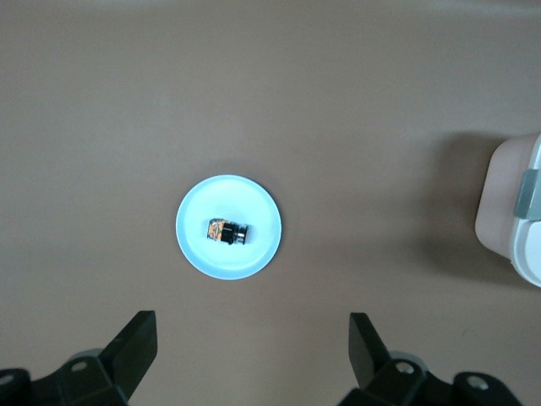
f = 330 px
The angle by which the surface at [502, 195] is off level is 81 deg.
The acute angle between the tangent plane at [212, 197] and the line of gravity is 87 deg.
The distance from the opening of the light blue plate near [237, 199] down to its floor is 12 millimeters.
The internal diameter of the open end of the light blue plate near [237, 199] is 175 millimeters.
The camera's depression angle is 83 deg.
